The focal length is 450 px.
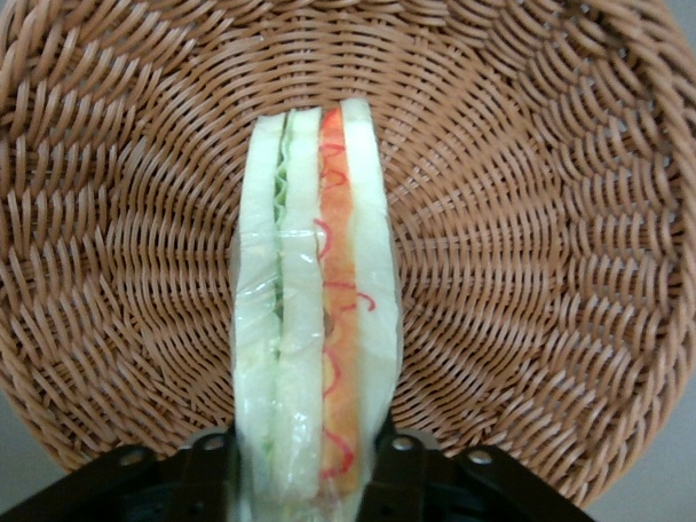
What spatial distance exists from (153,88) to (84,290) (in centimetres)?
9.8

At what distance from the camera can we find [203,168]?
0.658ft

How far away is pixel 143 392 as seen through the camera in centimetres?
22.2

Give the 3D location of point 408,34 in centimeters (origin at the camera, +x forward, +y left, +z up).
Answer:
(18.9, -2.6, 9.6)

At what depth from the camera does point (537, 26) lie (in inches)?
6.40

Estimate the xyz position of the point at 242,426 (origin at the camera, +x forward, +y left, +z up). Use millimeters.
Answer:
(128, 31, -48)

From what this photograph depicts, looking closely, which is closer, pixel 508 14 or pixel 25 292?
pixel 508 14

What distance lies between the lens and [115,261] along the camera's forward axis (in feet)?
0.714

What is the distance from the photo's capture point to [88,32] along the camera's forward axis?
0.164 metres

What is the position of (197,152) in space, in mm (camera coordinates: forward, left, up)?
(198, 67, 48)

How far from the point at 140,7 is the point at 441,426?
228 millimetres

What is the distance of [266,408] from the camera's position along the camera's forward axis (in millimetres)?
126

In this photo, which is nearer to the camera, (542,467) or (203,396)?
(542,467)

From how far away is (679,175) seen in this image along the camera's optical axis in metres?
0.156

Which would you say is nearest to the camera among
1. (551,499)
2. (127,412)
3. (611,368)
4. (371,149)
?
(551,499)

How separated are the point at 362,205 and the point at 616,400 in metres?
0.136

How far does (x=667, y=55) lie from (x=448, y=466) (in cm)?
14.8

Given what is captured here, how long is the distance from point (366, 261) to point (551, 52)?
110 mm

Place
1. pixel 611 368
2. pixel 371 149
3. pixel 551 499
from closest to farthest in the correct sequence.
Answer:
pixel 551 499, pixel 371 149, pixel 611 368

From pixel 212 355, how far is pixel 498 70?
187 mm

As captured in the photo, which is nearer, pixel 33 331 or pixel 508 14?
pixel 508 14

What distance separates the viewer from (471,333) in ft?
0.694

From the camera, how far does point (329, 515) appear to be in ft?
0.397
